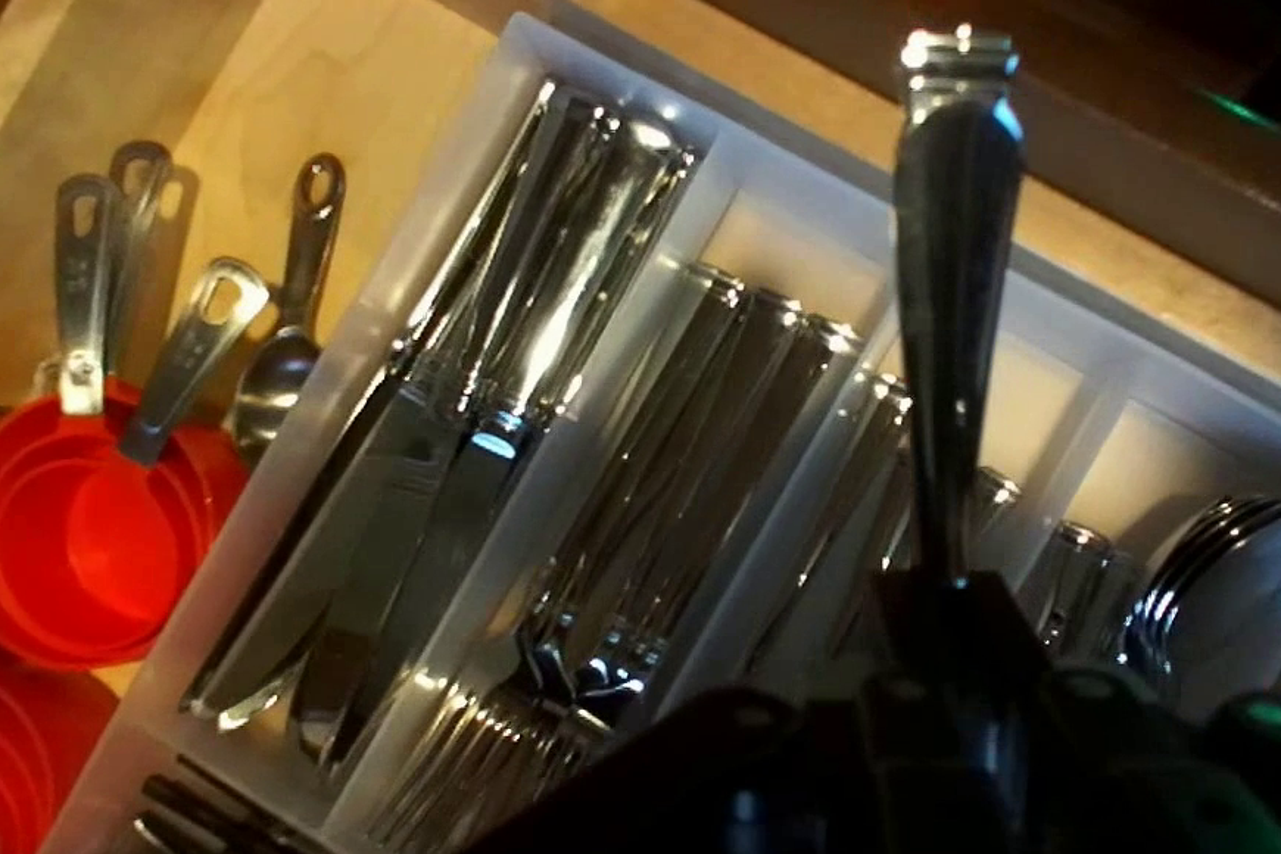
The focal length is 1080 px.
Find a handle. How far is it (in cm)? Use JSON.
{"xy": [208, 329], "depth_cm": 33.3}
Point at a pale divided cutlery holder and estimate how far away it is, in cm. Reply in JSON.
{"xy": [1137, 424], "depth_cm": 33.8}
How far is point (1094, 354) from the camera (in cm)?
33.9
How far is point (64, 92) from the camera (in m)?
0.331
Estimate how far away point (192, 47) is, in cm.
36.6
